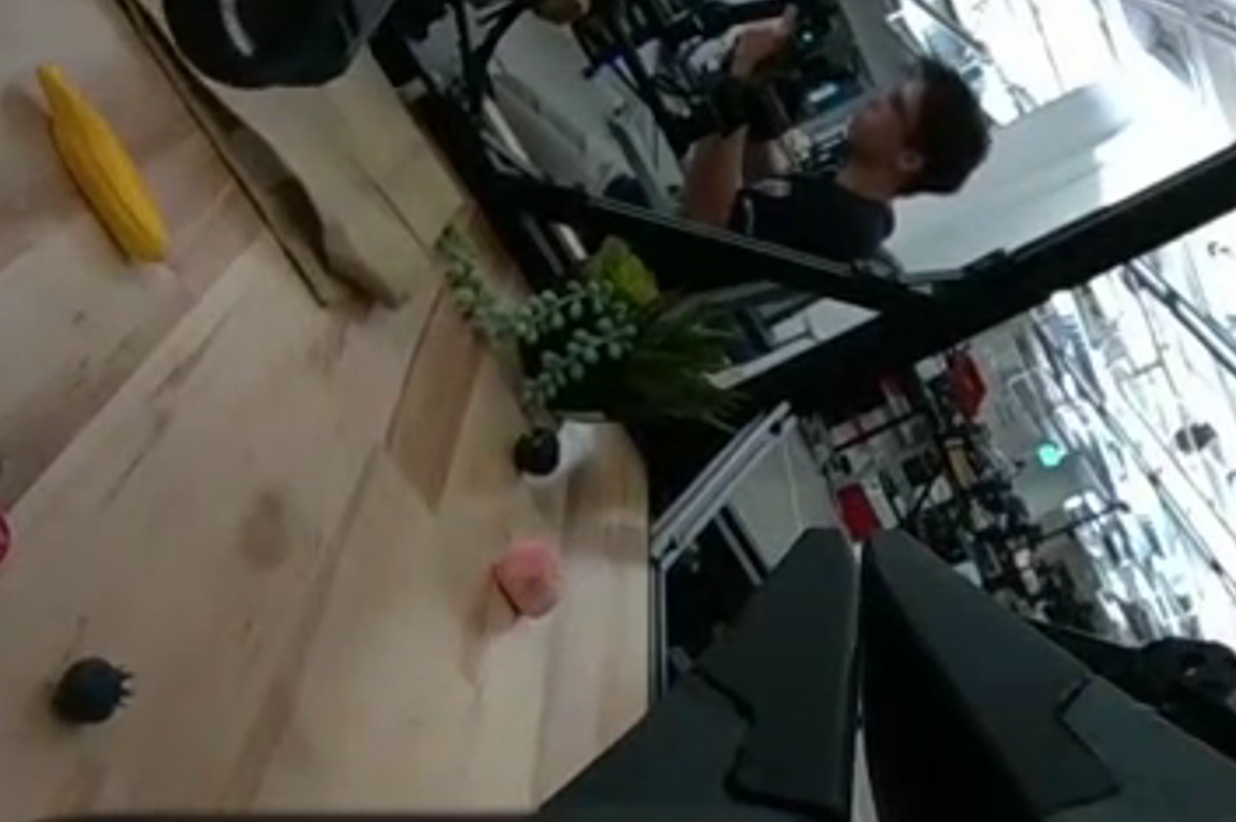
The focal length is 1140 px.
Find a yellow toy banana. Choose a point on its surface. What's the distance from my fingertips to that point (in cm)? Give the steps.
Where the fingertips would meet: at (874, 589), depth ≈ 11.0 cm
Yellow toy banana: at (89, 148), depth ≈ 35.4 cm
Forward = object depth - fingertip depth = 35.4 - 11.0 = 24.4 cm
Right of the fingertips ≈ -22.4 cm
Down from the fingertips ≈ -9.5 cm
Distance = √(forward² + right² + down²) = √(24.4² + (-22.4)² + (-9.5)²) = 34.5 cm
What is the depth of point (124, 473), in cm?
31.8
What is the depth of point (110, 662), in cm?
26.9
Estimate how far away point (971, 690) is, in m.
0.072
